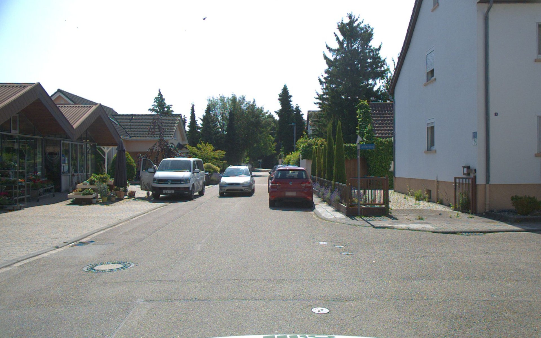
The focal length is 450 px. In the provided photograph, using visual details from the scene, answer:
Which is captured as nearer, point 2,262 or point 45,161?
point 2,262

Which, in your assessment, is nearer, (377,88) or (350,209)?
(350,209)

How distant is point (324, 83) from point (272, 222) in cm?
4749

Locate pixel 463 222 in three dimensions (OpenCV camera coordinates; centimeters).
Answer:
(513, 145, 1240)

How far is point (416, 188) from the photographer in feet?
67.2

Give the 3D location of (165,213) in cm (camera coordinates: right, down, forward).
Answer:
(-376, 155, 1561)

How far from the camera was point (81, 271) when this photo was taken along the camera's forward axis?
696 centimetres

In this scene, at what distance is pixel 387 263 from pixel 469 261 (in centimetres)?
141

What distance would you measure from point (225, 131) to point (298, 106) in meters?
12.4

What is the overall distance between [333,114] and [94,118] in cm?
3465

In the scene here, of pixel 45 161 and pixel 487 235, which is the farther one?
pixel 45 161

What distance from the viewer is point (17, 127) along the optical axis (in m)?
19.6

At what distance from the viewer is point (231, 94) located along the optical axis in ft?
215

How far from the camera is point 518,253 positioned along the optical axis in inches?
320

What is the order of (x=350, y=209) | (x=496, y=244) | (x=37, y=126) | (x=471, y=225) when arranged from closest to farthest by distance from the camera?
(x=496, y=244), (x=471, y=225), (x=350, y=209), (x=37, y=126)

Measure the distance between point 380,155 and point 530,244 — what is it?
19455 millimetres

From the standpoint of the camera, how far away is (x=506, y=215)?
12875mm

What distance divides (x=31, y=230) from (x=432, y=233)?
1014cm

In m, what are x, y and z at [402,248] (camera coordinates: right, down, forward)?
(2.46, 1.50, 8.77)

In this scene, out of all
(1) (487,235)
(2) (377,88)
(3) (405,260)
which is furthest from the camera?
(2) (377,88)

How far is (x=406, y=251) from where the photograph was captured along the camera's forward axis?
326 inches

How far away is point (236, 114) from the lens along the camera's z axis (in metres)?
65.6

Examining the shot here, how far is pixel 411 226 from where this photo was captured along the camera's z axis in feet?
39.1
